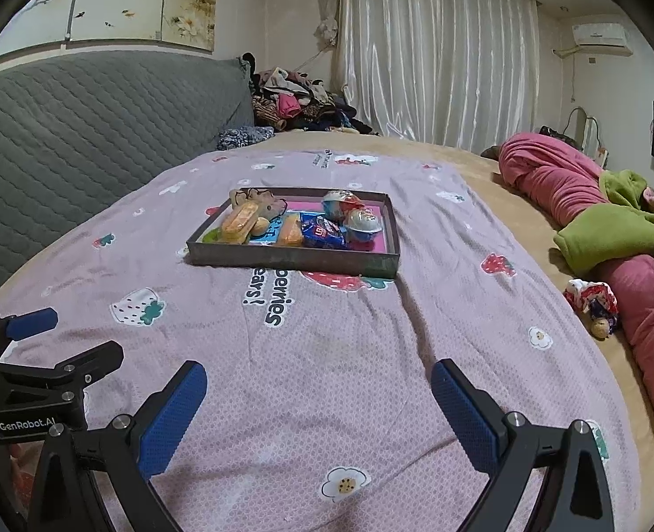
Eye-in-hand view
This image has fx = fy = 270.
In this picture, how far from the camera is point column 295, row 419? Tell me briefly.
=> Seen from the camera, point column 295, row 419 lies at a depth of 17.4 cm.
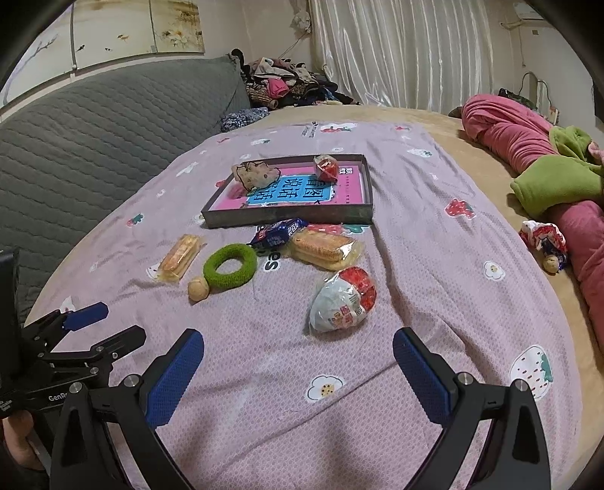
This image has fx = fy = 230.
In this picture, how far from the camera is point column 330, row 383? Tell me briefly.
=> Seen from the camera, point column 330, row 383 lies at a depth of 18.2 cm.
